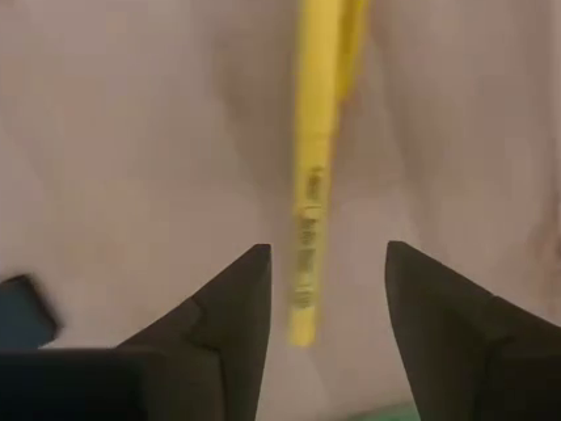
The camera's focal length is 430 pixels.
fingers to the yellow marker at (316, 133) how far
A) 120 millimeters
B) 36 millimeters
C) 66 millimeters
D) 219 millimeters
B
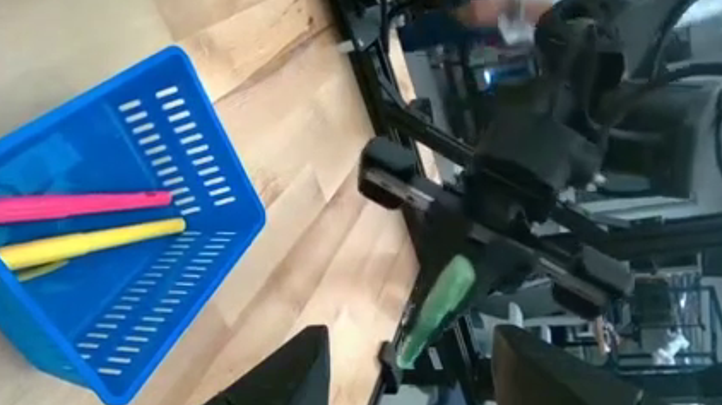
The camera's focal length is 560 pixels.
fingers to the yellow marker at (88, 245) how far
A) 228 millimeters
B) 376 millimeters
A
